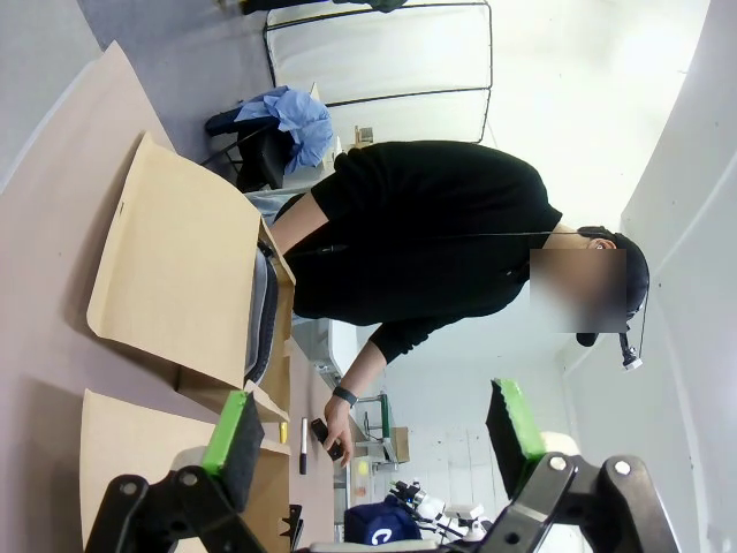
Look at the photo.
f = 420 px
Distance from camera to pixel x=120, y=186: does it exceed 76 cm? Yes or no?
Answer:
No
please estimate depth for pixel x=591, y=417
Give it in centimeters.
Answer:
Around 337.8 cm
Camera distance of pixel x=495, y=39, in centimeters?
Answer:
Around 232.4 cm
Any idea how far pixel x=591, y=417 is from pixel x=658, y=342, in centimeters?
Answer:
Around 113.4 cm
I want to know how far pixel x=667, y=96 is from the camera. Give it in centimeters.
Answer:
Around 231.3 cm
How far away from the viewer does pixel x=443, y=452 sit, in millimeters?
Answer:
Around 3420 mm
